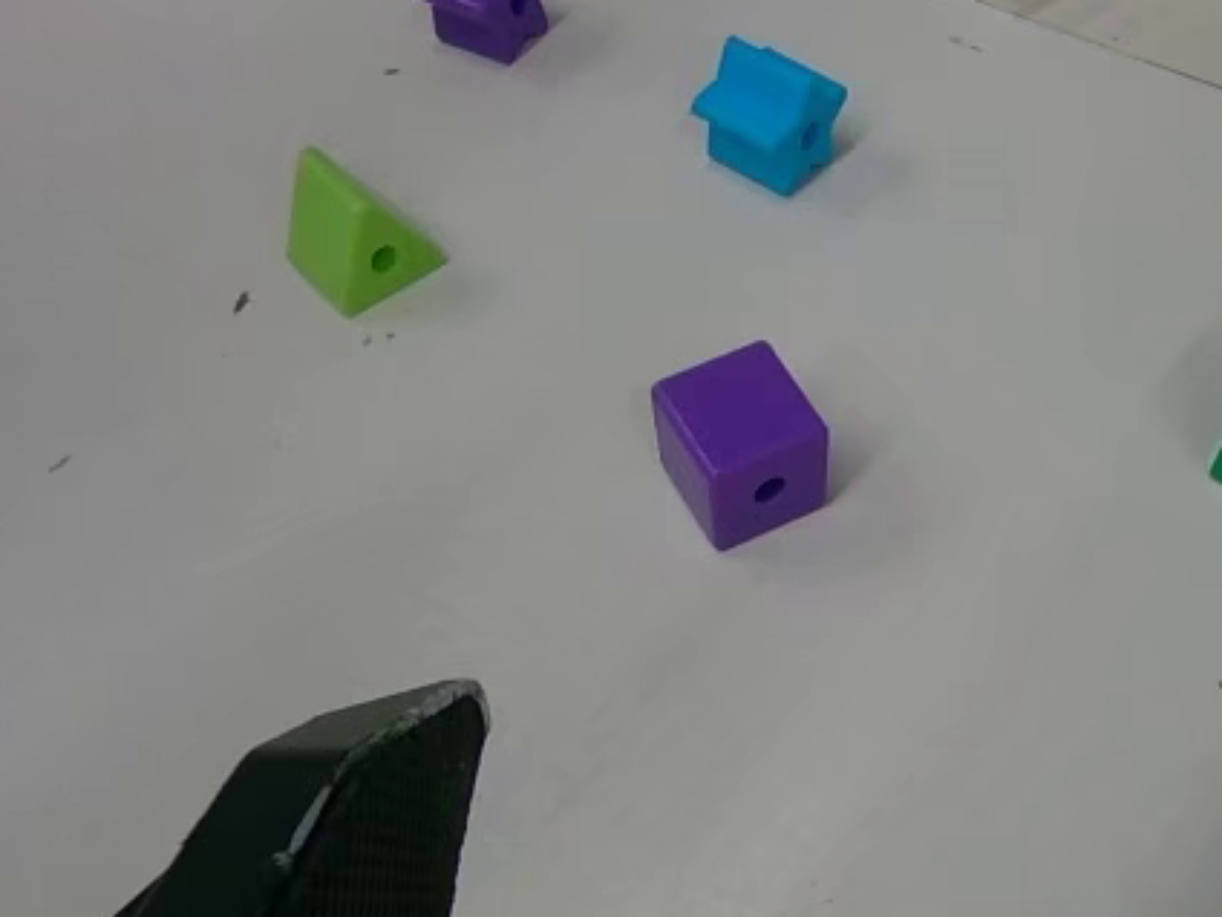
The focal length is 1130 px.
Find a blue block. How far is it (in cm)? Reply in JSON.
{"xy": [768, 108], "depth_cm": 30.1}
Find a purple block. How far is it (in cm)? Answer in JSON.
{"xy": [742, 433], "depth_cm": 23.0}
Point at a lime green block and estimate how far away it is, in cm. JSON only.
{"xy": [355, 246], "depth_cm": 28.1}
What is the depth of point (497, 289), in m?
0.292
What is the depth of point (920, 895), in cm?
20.4
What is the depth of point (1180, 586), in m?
0.236
